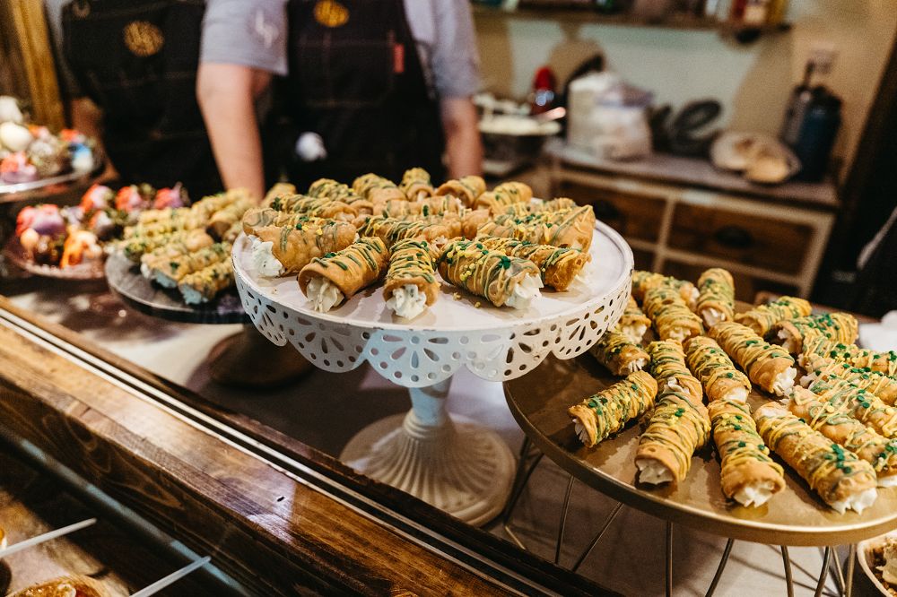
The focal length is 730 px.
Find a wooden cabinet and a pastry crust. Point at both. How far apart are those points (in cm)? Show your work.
Wooden cabinet: at (704, 221), depth ≈ 157.1 cm
Pastry crust: at (814, 455), depth ≈ 50.1 cm
Offset in the image plane ≈ 40.6 cm
Depth offset = 157.1 − 50.1 = 107.0 cm
Distance = √(offset in the image plane² + depth offset²) = √(40.6² + 107.0²) = 114.4 cm
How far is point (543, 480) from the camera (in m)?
0.682
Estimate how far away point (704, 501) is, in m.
0.485
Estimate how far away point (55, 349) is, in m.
0.683
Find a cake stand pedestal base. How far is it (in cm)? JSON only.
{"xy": [437, 457], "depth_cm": 69.3}
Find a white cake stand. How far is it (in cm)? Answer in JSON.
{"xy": [432, 362], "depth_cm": 50.6}
